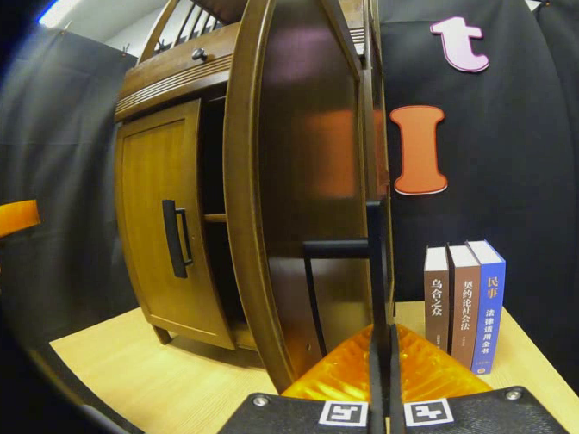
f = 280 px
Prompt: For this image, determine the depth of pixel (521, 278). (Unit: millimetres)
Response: Around 637 millimetres

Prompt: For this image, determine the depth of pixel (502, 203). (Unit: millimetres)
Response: Around 647 millimetres

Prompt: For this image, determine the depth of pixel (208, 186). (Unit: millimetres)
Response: Around 486 millimetres

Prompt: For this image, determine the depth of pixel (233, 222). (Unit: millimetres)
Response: Around 133 millimetres

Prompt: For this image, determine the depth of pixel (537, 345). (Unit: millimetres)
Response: Around 607 millimetres

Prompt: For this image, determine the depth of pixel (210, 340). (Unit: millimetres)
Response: Around 517 millimetres

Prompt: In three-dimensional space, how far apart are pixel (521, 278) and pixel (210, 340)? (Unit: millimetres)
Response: Around 919 millimetres

